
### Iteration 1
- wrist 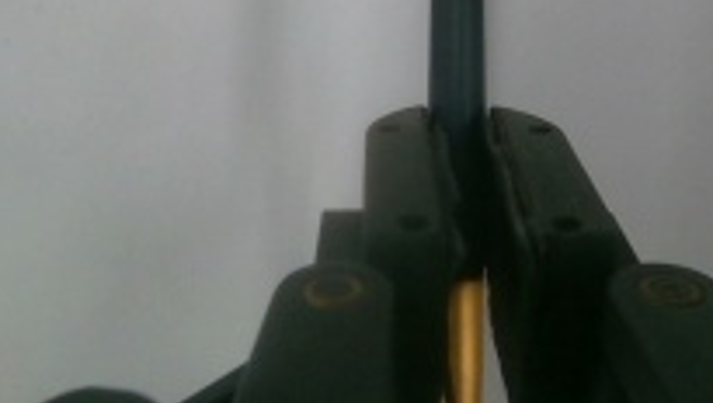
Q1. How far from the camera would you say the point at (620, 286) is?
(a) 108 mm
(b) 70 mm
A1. (b)


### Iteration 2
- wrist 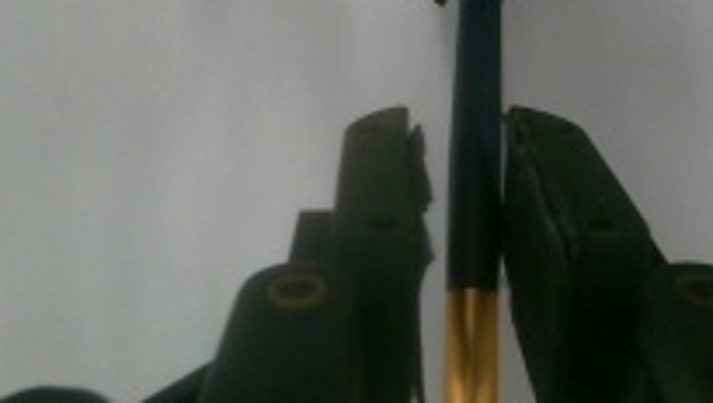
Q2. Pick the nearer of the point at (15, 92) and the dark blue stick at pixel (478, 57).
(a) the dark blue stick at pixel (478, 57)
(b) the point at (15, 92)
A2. (a)

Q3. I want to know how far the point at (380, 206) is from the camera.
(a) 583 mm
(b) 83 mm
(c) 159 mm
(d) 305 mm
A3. (b)

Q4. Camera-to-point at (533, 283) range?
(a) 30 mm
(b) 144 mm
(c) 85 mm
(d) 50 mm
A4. (c)


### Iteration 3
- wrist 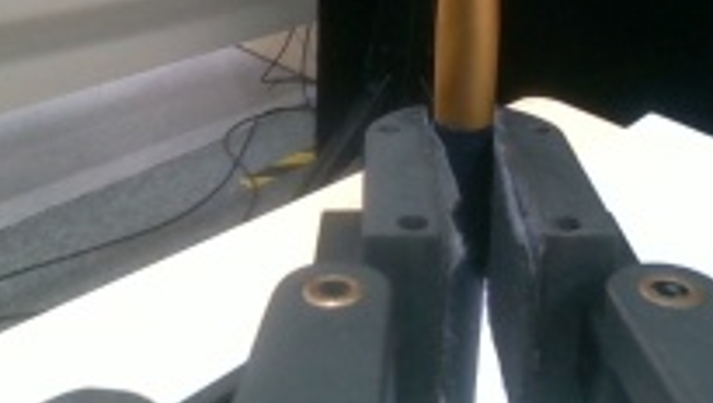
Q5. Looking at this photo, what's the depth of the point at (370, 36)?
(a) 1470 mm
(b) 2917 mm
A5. (a)

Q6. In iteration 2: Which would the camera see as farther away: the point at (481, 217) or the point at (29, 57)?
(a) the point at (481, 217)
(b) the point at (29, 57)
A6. (b)

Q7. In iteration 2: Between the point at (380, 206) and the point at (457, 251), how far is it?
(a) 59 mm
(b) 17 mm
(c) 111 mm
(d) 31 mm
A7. (b)


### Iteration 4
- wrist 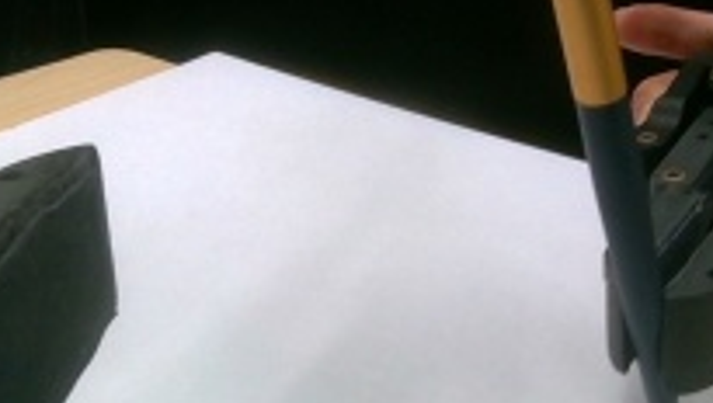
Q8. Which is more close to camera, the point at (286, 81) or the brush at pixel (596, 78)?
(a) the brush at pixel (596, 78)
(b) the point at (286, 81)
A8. (a)

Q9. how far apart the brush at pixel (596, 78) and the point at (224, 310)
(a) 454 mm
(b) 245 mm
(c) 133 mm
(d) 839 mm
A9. (b)

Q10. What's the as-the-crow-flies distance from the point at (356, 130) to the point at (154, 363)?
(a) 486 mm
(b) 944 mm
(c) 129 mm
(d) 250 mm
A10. (d)

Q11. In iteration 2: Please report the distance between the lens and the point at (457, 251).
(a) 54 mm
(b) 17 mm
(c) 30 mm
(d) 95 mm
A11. (d)

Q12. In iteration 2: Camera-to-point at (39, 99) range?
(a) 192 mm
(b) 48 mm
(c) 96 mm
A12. (a)

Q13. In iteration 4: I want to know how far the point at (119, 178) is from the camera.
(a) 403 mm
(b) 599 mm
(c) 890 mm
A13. (a)

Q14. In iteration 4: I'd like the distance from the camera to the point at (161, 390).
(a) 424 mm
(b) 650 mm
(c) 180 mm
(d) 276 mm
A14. (d)

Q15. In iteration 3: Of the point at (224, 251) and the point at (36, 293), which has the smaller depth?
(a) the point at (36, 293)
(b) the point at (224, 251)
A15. (b)

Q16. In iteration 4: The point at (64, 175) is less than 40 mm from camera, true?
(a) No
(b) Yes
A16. (a)

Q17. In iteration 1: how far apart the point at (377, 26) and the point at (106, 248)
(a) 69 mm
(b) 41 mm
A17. (a)

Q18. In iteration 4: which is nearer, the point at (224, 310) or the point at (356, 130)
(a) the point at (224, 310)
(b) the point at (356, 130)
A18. (a)

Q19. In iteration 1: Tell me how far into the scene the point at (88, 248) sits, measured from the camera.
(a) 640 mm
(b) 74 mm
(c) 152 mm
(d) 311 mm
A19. (c)

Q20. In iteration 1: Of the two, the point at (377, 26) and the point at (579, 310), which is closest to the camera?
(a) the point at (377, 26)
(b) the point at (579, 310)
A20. (b)

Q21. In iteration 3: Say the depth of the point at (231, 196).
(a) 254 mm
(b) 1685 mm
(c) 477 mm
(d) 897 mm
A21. (b)

